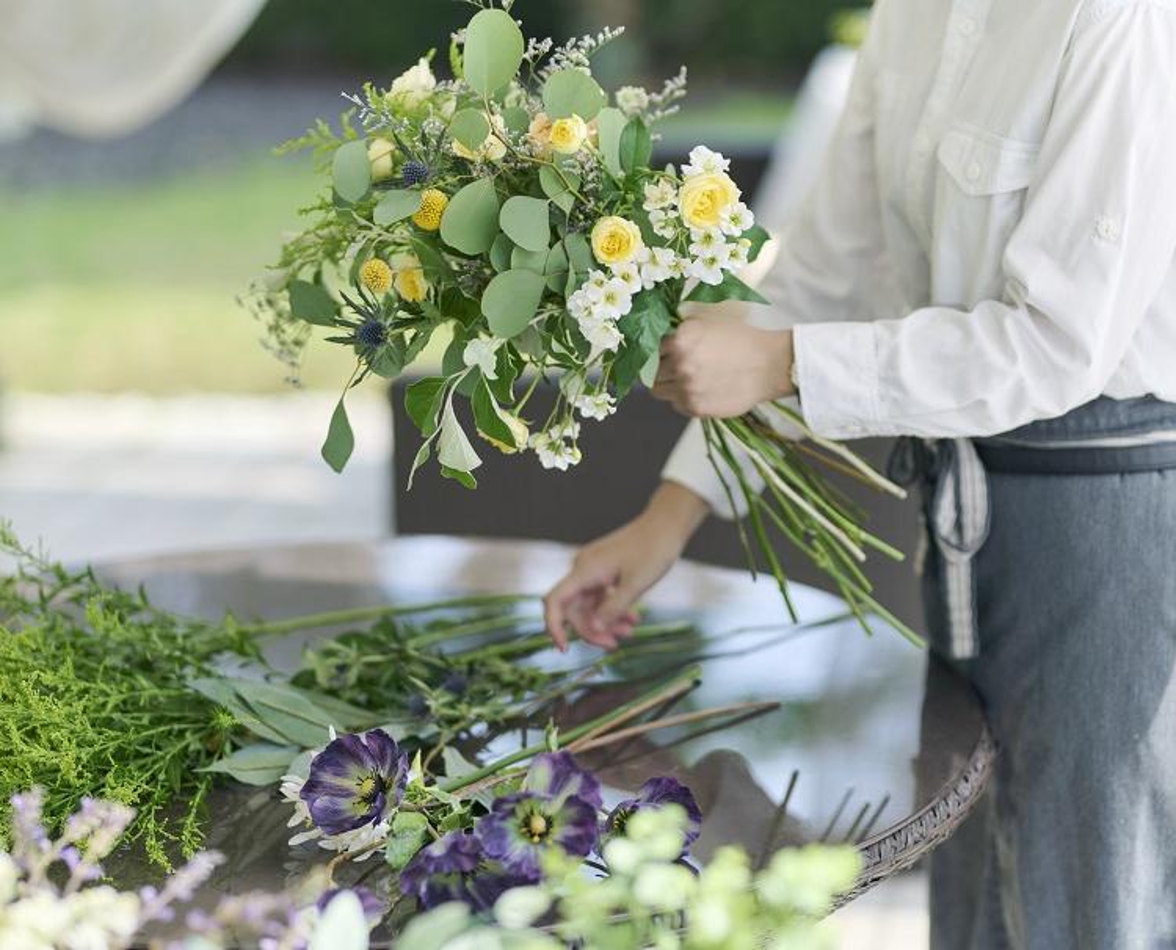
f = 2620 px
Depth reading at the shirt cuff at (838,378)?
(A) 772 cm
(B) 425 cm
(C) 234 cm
C
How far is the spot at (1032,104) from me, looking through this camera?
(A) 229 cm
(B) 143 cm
A
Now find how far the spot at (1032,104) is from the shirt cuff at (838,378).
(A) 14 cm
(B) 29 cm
B
